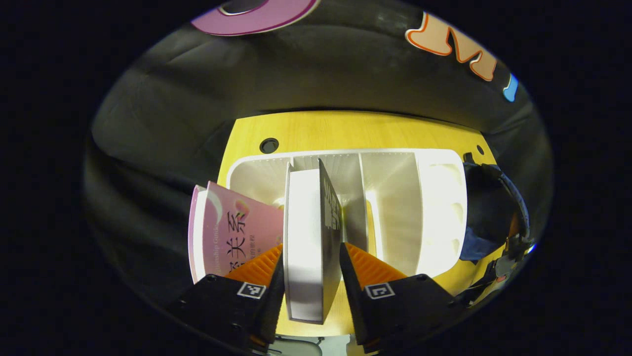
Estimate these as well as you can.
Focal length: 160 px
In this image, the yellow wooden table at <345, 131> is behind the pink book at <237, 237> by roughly eleven inches.
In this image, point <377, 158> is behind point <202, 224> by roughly four inches.
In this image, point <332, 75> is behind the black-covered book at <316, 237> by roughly six inches.
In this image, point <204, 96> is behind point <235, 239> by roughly five inches.
